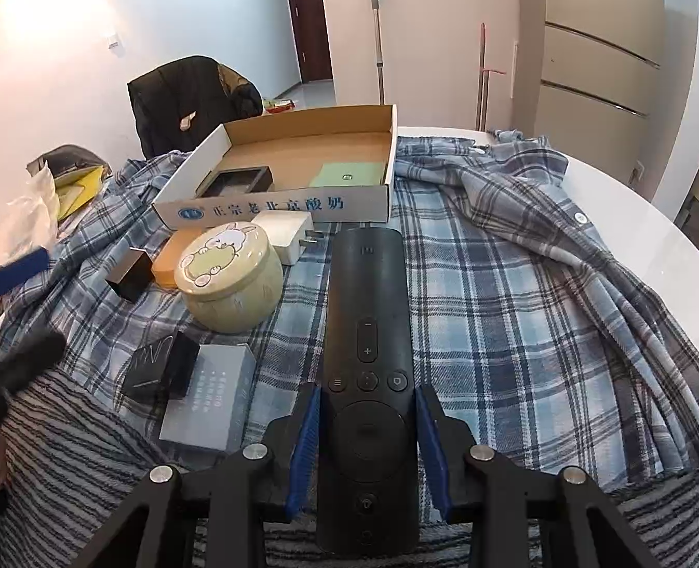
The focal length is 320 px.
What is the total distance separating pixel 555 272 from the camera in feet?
0.678

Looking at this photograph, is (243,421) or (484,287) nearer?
(243,421)

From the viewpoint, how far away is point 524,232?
0.740 feet

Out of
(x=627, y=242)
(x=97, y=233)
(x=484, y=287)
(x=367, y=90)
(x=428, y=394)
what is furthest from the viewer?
(x=367, y=90)

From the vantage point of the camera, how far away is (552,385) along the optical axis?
15.5 cm

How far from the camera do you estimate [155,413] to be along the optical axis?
0.560 feet

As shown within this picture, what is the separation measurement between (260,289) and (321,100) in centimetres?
351.5

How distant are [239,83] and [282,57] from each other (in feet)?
9.010

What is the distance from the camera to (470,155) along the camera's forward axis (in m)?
0.319

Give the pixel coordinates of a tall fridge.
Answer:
(599, 67)

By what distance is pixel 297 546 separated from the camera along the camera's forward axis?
100 millimetres

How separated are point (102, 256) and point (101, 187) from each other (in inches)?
8.33

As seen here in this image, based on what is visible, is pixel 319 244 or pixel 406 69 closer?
pixel 319 244

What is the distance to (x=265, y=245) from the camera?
198mm

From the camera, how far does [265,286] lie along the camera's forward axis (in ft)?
0.653

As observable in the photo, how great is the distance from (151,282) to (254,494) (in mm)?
257

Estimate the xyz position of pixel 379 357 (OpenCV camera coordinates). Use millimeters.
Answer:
(12, 29, 123)

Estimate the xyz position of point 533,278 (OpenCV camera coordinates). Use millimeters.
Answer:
(137, -7, 212)
